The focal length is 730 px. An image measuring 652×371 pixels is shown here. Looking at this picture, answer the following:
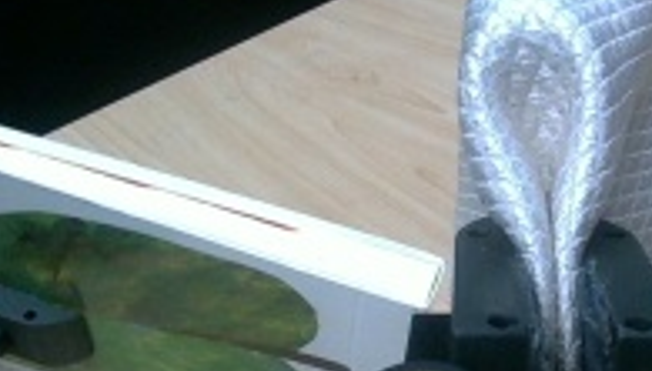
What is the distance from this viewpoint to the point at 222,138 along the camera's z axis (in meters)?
0.52

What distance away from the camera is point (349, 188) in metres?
0.43

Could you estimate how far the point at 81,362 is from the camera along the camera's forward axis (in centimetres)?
23.3

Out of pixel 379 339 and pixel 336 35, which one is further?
pixel 336 35

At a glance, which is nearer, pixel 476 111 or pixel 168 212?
pixel 476 111

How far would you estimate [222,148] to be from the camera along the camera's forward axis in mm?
506

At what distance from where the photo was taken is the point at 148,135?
54.8 cm

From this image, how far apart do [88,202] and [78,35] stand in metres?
0.96

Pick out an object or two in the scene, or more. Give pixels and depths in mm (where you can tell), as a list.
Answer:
- book [91,295]: 206 mm
- white padded mailing bag [626,128]

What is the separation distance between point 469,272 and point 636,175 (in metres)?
0.05

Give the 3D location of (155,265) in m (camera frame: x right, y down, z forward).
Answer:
(-0.040, 0.020, 0.185)

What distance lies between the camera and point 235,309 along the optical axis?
187 mm

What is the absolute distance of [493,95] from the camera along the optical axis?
0.321 feet

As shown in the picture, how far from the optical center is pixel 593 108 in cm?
9.3

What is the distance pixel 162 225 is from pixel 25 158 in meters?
0.04

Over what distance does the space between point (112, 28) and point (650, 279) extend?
1097mm

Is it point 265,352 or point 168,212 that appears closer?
point 168,212

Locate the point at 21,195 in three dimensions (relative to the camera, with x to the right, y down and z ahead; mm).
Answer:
(-69, 3, 185)
